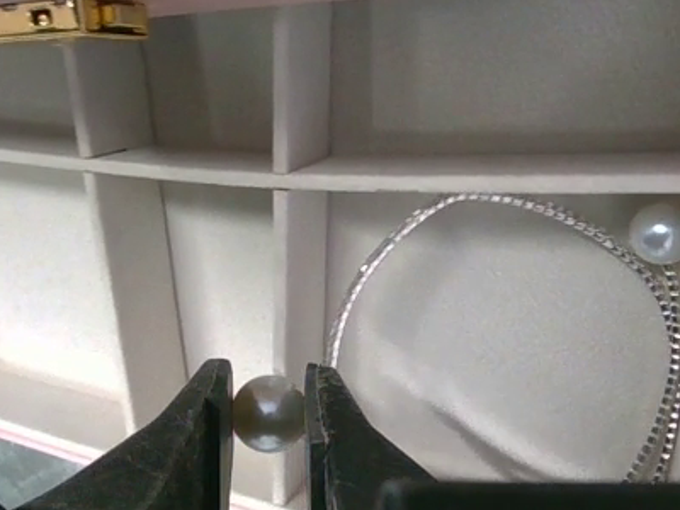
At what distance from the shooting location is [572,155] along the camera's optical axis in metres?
0.146

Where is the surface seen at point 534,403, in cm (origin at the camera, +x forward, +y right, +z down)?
(16.5, 4.3, 3.3)

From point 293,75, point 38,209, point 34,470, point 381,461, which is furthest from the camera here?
point 34,470

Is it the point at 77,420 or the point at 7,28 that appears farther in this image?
the point at 77,420

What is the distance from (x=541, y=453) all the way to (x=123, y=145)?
121 millimetres

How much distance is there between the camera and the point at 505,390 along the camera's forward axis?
0.548 feet

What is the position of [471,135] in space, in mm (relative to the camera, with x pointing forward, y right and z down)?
(155, 27, -25)

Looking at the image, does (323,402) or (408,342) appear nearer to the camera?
(323,402)

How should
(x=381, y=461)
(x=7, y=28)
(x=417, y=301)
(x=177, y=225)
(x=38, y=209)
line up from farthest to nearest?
(x=38, y=209) > (x=177, y=225) > (x=417, y=301) > (x=7, y=28) > (x=381, y=461)

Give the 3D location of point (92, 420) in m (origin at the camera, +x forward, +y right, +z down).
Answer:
(0.211, -0.073, 0.049)

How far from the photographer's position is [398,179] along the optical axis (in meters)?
0.141

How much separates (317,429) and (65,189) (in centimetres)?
13.2

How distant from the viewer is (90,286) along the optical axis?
212mm

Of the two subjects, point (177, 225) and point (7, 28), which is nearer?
point (7, 28)

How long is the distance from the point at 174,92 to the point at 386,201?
60 mm

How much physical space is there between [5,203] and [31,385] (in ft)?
0.193

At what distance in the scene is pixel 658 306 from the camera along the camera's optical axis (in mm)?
149

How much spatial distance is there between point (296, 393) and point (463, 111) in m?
0.067

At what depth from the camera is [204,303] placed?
0.641 ft

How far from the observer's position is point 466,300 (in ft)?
0.542

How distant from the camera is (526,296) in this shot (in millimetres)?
160

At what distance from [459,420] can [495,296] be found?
0.032 meters

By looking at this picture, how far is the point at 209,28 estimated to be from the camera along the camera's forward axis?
0.567 ft
